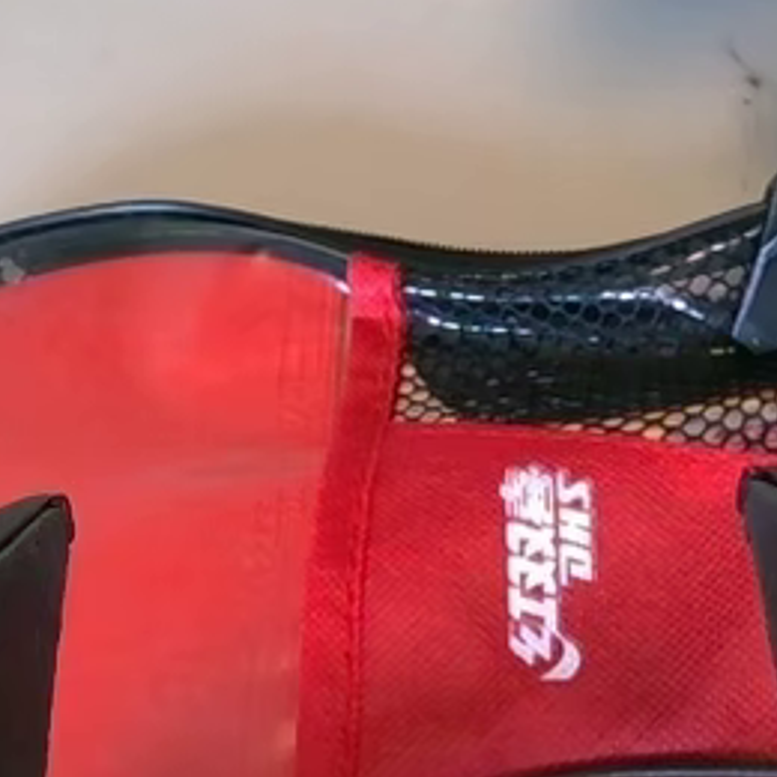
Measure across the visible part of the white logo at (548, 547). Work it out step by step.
Real size ≈ 3.9 cm
Edges: (545, 467), (553, 679)
Size in pixels = √((553 - 545)² + (679 - 467)²) = 212 px
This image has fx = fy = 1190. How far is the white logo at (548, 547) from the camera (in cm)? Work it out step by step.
Distance = focal length · real size / size in pixels = 1190 · 3.9 / 212 = 21.9 cm
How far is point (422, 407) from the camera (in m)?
0.241
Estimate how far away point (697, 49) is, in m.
0.311
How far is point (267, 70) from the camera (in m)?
0.346
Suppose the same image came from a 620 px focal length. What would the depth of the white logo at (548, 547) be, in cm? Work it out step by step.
Distance = focal length · real size / size in pixels = 620 · 3.9 / 212 = 11.4 cm
